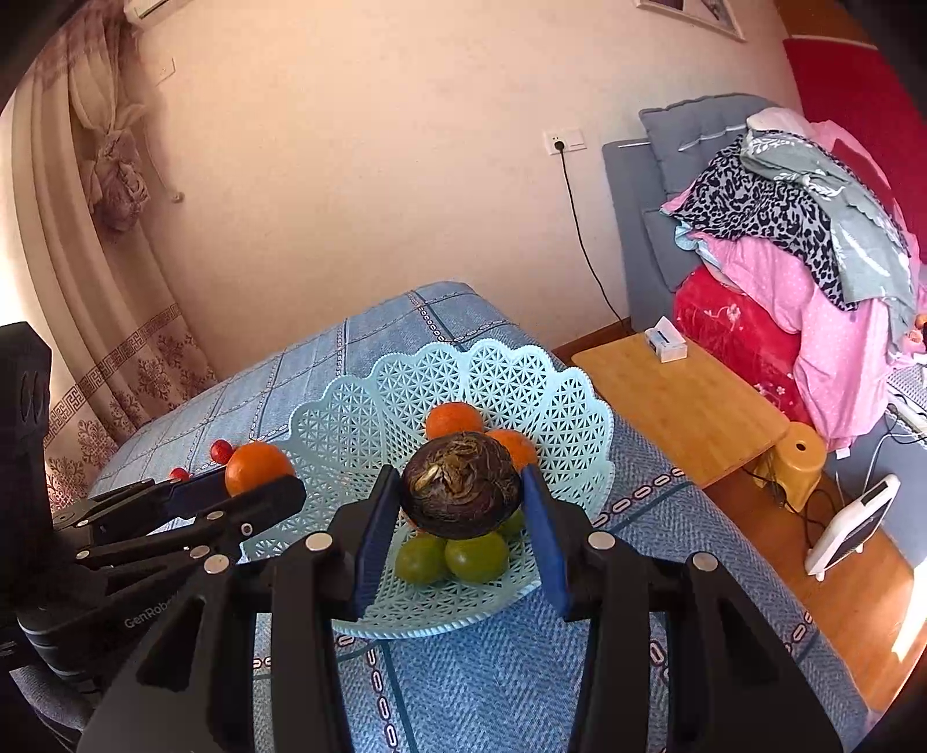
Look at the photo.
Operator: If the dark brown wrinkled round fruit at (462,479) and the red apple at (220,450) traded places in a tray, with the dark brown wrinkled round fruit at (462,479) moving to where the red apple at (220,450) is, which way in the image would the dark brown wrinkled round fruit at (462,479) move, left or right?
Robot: left
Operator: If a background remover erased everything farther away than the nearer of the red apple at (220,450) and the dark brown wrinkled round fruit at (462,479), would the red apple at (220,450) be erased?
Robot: yes
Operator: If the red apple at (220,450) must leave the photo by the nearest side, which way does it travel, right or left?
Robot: left
